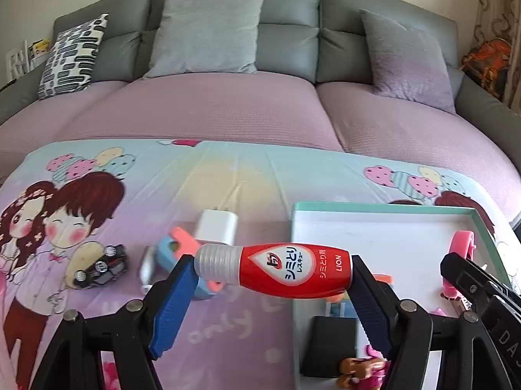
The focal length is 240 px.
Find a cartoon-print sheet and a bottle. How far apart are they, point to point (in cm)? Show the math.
Cartoon-print sheet: pixel (75, 198), depth ≈ 26.9 cm
Bottle: pixel (279, 269), depth ≈ 10.1 cm
Difference across the image ≈ 29.5 cm
Depth difference = 26.9 - 10.1 = 16.8 cm
Straight-line distance = sqrt(difference across the image^2 + depth difference^2) = sqrt(29.5^2 + 16.8^2) = 33.9 cm
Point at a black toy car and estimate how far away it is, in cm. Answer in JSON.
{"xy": [112, 264], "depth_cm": 19.2}
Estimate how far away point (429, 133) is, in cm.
51.6
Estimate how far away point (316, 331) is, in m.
0.159
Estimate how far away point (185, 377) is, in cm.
14.8
